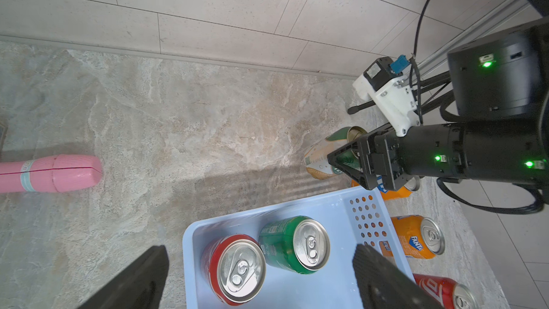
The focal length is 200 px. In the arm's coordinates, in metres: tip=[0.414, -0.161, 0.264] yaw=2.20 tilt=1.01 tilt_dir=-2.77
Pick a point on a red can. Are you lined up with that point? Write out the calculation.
Red can: at (232, 257)
Going straight down, the gripper lands at: (210, 252)
Error right in the picture ≈ 0.021 m
Error up in the picture ≈ -0.004 m
Picture right, in the arm's axes = (cos(yaw), sin(yaw)) = (cos(2.20), sin(2.20)) = (-0.589, 0.808)
Picture up, in the arm's axes = (-sin(yaw), cos(yaw)) = (-0.808, -0.589)
Move = error right * picture right + error up * picture up = 0.021 * (-0.589, 0.808) + (-0.004) * (-0.808, -0.589) = (-0.009, 0.019) m
Target = tip + move = (0.414, -0.161) + (-0.009, 0.019) = (0.405, -0.142) m
Length of the move = sqrt((-0.009)^2 + 0.019^2) = 0.021 m
Lined up (within 0.02 m)? 0.021 >= 0.02, so no
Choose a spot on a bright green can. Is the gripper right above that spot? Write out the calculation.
Bright green can: at (295, 243)
Going straight down, the gripper lands at: (210, 252)
Error right in the picture ≈ 0.095 m
Error up in the picture ≈ 0.009 m
Picture right, in the arm's axes = (cos(yaw), sin(yaw)) = (cos(2.20), sin(2.20)) = (-0.589, 0.808)
Picture up, in the arm's axes = (-sin(yaw), cos(yaw)) = (-0.808, -0.589)
Move = error right * picture right + error up * picture up = 0.095 * (-0.589, 0.808) + 0.009 * (-0.808, -0.589) = (-0.063, 0.071) m
Target = tip + move = (0.414, -0.161) + (-0.063, 0.071) = (0.351, -0.090) m
Length of the move = sqrt((-0.063)^2 + 0.071^2) = 0.095 m
Lined up (within 0.02 m)? 0.095 >= 0.02, so no
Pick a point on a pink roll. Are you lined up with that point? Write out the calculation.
Pink roll: at (62, 172)
Going straight down, the gripper lands at: (210, 252)
Error right in the picture ≈ -0.177 m
Error up in the picture ≈ 0.079 m
Picture right, in the arm's axes = (cos(yaw), sin(yaw)) = (cos(2.20), sin(2.20)) = (-0.589, 0.808)
Picture up, in the arm's axes = (-sin(yaw), cos(yaw)) = (-0.808, -0.589)
Move = error right * picture right + error up * picture up = -0.177 * (-0.589, 0.808) + 0.079 * (-0.808, -0.589) = (0.040, -0.190) m
Target = tip + move = (0.414, -0.161) + (0.040, -0.190) = (0.454, -0.351) m
Length of the move = sqrt(0.040^2 + (-0.190)^2) = 0.194 m
Lined up (within 0.02 m)? 0.194 >= 0.02, so no
